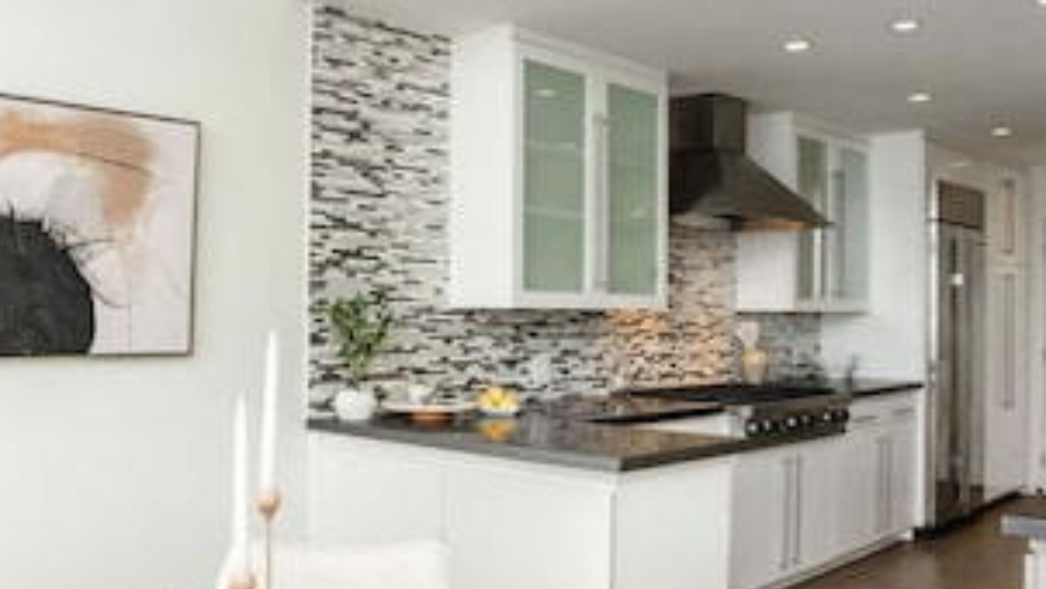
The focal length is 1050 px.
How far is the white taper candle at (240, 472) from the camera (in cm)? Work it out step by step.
Opposite edges: (239, 398), (239, 568)
Real size ≈ 18.8 cm
Size in pixels = 568 - 398 = 170 px
Depth = focal length * real size / size in pixels = 1050 * 18.8 / 170 = 116.1 cm
